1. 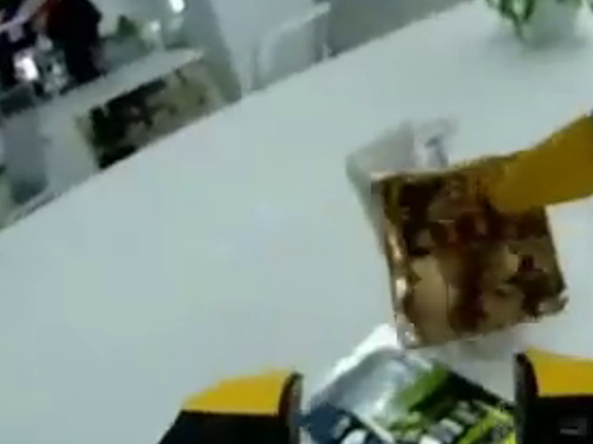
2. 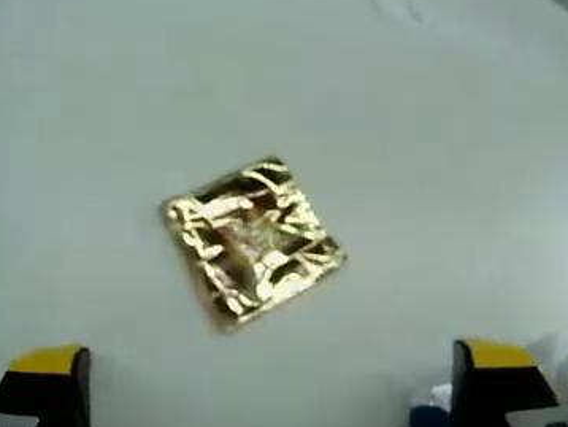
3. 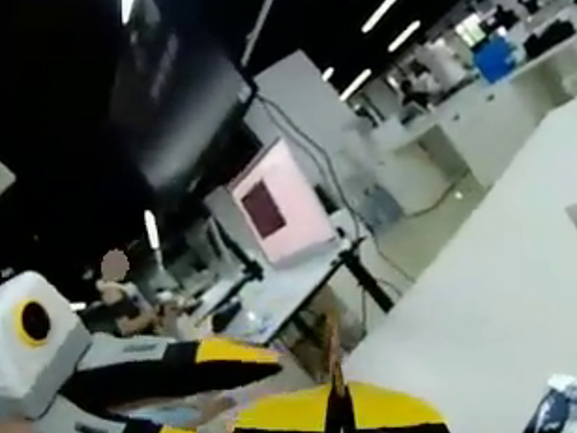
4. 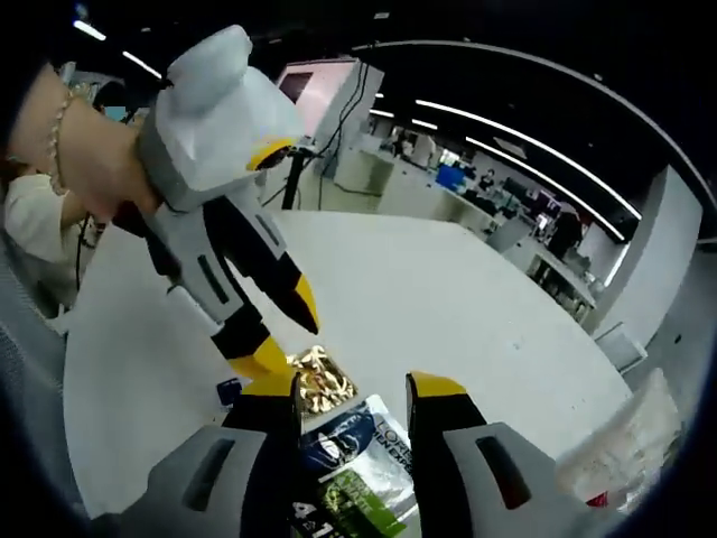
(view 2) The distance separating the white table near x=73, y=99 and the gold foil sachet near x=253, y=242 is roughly 13.4 cm.
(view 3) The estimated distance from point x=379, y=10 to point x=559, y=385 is 554.6 cm.
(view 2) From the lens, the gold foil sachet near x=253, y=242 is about 14.8 cm away.
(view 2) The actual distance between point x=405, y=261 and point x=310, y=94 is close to 11.0 cm.
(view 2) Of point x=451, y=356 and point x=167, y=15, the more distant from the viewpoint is point x=167, y=15.
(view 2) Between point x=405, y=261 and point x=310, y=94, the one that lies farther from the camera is point x=310, y=94.
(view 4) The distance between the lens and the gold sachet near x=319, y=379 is 20.1 cm.
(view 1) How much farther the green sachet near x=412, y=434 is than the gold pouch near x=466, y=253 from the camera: 15.0 cm.
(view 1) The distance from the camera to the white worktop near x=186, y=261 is 60.8 cm.
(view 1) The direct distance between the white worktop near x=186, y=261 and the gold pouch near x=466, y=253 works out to 50.4 cm.
